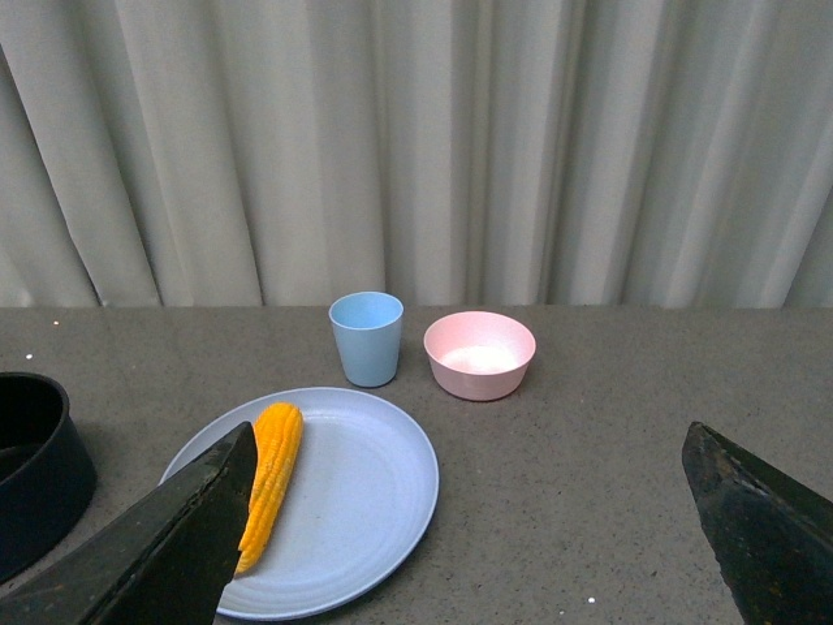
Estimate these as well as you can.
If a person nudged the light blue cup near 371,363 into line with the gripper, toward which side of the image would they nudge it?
Right
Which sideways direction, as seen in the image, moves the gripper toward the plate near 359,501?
Left
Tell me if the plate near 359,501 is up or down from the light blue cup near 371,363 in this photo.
Down
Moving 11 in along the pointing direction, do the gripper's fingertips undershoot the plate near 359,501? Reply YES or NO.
NO
